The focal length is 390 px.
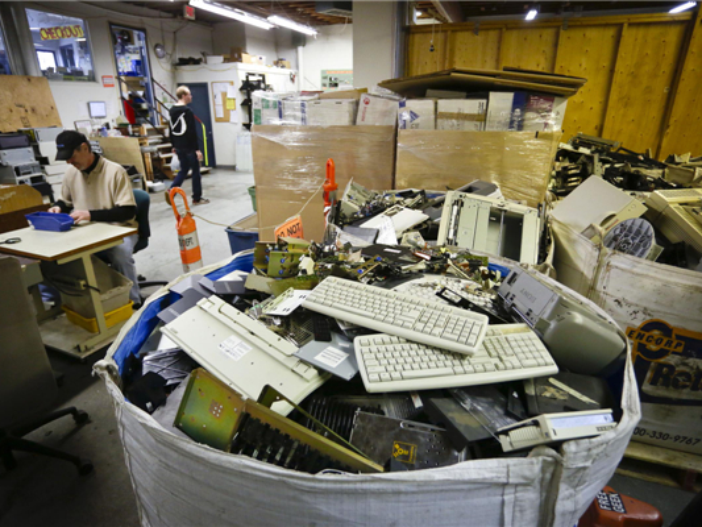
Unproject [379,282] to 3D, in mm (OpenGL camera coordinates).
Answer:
(89, -59, -1225)

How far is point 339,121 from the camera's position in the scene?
8.13 ft

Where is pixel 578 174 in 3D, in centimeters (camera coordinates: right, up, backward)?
(166, 65, -288)

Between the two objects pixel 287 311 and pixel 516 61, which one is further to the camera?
pixel 516 61

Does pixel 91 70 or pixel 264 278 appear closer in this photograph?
pixel 264 278

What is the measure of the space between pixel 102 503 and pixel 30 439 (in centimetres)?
59

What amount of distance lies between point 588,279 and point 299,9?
7.45 metres

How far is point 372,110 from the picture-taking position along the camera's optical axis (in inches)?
95.2

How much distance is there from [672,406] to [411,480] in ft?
4.13

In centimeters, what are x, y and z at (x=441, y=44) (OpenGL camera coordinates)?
(103, 249, -447)

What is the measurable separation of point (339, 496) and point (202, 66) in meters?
8.39

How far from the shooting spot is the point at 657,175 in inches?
104

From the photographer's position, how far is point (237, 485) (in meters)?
0.66

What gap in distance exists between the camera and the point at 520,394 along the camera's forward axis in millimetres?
854

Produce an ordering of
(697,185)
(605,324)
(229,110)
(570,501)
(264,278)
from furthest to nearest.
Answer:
(229,110), (697,185), (264,278), (605,324), (570,501)

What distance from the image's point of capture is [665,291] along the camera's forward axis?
1.27 meters

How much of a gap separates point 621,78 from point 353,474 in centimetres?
519

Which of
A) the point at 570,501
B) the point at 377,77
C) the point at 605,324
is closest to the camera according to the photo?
the point at 570,501

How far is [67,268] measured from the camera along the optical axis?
2163mm

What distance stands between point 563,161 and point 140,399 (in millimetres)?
3209

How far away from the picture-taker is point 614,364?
952 millimetres

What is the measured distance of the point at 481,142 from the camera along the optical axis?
84.8 inches

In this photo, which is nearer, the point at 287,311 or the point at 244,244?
the point at 287,311
